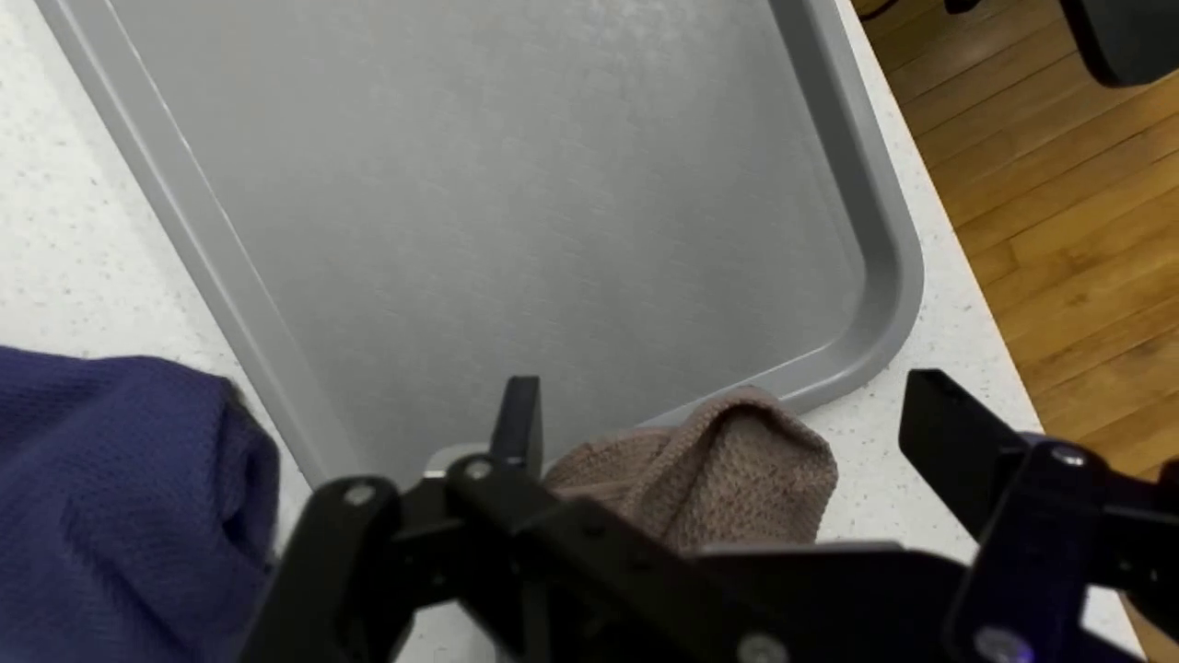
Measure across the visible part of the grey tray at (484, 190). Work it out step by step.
True span ≈ 33.2 cm
Opposite edges: (173, 241), (916, 241)
Span in pixels = 916 − 173 = 743 px
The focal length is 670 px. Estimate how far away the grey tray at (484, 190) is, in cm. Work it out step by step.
Distance from the camera = focal length × true span ÷ span in pixels = 670 × 33.2 ÷ 743 = 29.9 cm
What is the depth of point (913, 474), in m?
0.340
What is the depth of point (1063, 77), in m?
1.142
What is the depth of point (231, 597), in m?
0.313
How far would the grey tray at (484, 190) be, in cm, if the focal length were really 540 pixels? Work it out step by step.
Distance from the camera = focal length × true span ÷ span in pixels = 540 × 33.2 ÷ 743 = 24.1 cm
